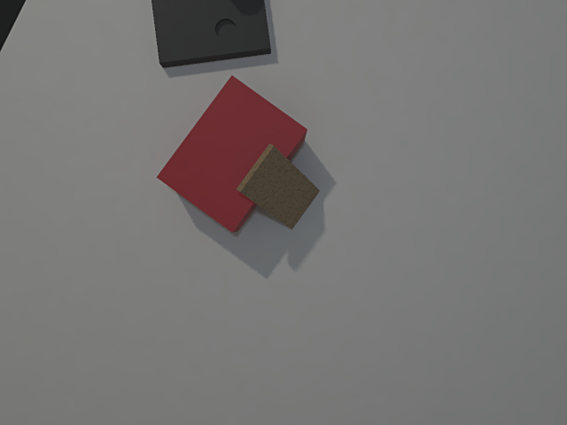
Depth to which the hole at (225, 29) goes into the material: 4mm
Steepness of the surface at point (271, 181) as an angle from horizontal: 45 deg
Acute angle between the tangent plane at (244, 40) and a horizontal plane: 0 deg
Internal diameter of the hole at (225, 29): 26mm
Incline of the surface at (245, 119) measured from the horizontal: 0 deg
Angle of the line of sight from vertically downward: 2 deg
